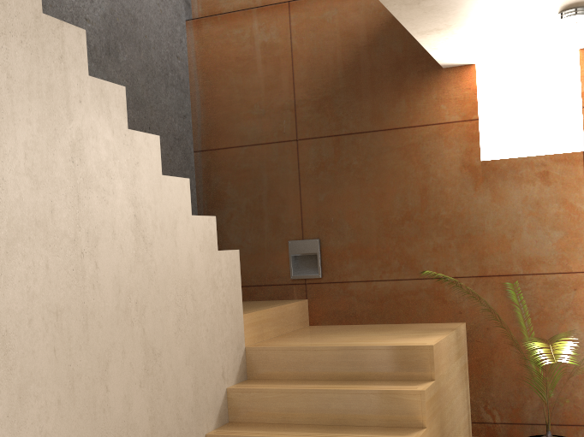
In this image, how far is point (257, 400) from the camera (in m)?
3.86

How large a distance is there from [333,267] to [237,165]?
992mm

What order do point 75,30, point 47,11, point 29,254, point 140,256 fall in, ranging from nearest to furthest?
1. point 29,254
2. point 75,30
3. point 140,256
4. point 47,11

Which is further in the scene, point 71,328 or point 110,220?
point 110,220

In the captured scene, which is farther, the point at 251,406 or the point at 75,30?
the point at 251,406

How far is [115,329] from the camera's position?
3.08 meters

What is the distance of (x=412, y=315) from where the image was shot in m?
4.83

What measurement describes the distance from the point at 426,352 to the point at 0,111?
2.29m

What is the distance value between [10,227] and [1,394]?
556 mm

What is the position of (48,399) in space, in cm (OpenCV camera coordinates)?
(-87, 65, 269)

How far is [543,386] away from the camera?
4.11m

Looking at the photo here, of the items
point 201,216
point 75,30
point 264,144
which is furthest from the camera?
point 264,144

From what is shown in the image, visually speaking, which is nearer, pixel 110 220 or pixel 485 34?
pixel 110 220

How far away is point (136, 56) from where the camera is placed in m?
4.86

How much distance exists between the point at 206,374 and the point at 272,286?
151cm

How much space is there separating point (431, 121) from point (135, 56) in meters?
1.90

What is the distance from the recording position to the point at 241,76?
5317 mm

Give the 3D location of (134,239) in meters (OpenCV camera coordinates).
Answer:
(-0.67, 0.09, 3.27)

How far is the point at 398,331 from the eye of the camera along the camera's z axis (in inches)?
176

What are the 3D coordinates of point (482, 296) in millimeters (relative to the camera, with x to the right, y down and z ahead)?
(1183, 484, 4668)

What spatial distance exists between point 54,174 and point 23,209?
22 cm

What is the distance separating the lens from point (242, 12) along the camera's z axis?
5.32 m

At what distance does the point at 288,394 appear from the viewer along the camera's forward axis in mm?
3801
